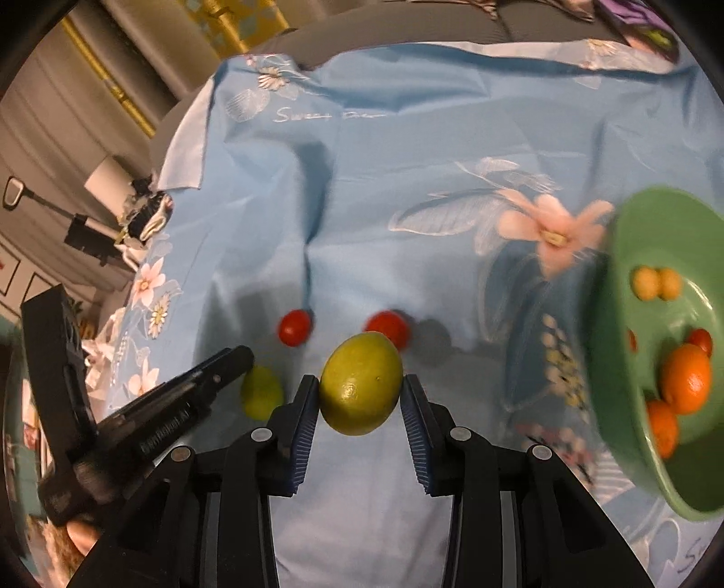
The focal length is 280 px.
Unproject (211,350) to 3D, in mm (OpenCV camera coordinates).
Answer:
(-138, 37, 229)

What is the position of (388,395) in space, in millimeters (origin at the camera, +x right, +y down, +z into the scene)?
(11, 36, 112)

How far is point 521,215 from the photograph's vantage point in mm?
169

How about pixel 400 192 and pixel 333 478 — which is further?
pixel 400 192

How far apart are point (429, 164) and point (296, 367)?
24.0 cm

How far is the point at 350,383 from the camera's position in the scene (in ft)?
0.36

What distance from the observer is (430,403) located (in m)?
0.10

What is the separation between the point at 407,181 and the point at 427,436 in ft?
0.81

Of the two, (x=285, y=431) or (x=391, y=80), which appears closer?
(x=285, y=431)

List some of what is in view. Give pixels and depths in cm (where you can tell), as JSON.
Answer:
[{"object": "blue flowered cloth", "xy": [407, 181], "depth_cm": 25.7}, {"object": "green bowl", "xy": [633, 253]}, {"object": "yellow-green lemon", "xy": [361, 382], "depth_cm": 10.9}]

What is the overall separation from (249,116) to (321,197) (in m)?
0.25

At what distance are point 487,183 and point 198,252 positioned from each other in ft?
1.23

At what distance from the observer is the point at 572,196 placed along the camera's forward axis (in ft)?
0.59

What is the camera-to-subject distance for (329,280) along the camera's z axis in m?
0.22

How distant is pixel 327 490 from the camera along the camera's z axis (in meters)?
0.16

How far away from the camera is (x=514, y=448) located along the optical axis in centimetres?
12.3

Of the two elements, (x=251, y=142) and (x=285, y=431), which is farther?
(x=251, y=142)

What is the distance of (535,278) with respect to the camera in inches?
5.73
